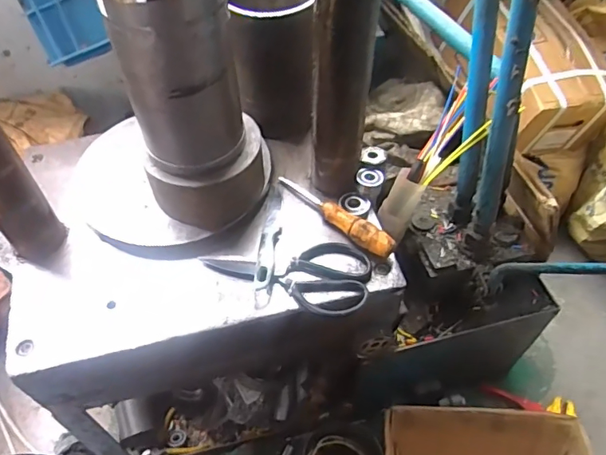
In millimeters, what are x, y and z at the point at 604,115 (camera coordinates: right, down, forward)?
(633, -230, 1094)

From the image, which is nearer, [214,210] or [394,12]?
[214,210]

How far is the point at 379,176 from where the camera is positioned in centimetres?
66.6

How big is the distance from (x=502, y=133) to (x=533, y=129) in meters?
0.451

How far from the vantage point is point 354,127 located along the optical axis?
0.605m

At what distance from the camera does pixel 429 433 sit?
806 mm

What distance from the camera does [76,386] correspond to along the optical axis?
1.869 feet

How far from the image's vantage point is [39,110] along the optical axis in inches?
42.27

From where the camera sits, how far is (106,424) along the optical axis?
0.919m

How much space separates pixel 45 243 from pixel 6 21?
0.645 m

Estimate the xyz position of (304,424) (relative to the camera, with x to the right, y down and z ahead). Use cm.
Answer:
(0.4, 36.7, 88.9)

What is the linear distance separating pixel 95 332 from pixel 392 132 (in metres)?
0.560

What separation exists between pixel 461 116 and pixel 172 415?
2.358ft

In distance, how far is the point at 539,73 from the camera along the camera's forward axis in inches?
38.30

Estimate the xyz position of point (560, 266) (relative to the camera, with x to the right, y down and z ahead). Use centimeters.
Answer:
(27.7, 4.4, 54.1)

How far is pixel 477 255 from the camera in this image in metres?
0.714

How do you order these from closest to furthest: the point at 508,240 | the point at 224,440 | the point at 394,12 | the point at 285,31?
the point at 285,31 < the point at 508,240 < the point at 224,440 < the point at 394,12

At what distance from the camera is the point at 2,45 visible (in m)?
1.033

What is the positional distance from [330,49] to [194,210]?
9.21 inches

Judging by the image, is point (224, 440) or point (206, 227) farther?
point (224, 440)

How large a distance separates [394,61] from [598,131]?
0.467 m

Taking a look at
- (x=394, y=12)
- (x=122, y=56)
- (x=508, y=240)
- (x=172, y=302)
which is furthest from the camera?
(x=394, y=12)

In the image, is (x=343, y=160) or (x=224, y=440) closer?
(x=343, y=160)
